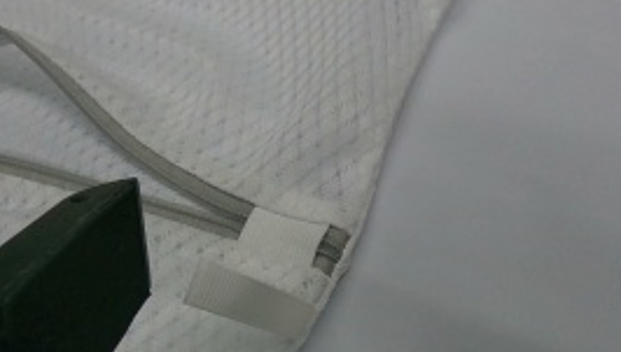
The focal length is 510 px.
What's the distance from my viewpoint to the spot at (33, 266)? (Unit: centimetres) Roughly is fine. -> Close to 7 centimetres.
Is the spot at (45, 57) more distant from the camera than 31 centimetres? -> no
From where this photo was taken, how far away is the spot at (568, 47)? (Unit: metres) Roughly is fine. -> Depth: 0.19 metres.
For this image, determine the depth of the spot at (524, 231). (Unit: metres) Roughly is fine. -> Somewhere near 0.15 metres.
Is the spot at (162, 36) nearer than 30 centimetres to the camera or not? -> yes
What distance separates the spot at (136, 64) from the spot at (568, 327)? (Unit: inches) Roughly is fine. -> I get 7 inches.
